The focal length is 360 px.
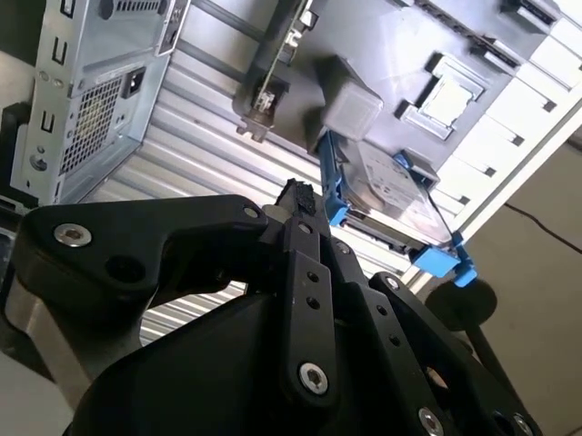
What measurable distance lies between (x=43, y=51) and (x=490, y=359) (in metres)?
1.60

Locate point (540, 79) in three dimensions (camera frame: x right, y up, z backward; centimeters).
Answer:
(23.4, 12.9, -33.2)

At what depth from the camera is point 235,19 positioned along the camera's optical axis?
0.31 meters

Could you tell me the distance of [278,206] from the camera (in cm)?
13.8

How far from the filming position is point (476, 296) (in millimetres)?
1578

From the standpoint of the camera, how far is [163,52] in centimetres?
29.2

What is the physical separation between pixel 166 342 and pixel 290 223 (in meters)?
0.06

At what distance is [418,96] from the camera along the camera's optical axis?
33.4 centimetres

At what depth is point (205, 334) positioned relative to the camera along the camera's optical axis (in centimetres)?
6.9

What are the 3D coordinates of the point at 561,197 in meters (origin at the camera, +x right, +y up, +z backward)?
(1.024, 0.074, -1.342)

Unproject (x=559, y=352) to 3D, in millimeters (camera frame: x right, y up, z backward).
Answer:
(1394, -702, -1840)

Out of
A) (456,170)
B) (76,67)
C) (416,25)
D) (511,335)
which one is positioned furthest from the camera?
(511,335)

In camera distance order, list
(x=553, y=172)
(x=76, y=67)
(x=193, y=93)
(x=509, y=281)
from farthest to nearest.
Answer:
(x=509, y=281) → (x=553, y=172) → (x=193, y=93) → (x=76, y=67)

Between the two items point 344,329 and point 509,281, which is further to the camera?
point 509,281

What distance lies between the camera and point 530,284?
5.196ft

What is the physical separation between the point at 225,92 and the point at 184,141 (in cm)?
6.7

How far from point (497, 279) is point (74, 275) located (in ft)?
5.90

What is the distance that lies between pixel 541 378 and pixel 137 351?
2504 millimetres

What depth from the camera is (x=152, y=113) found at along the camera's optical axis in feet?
1.15

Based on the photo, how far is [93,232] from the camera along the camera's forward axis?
0.237 feet

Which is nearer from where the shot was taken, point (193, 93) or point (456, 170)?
point (193, 93)

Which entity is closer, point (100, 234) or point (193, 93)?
point (100, 234)

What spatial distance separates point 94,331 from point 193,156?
0.33 m
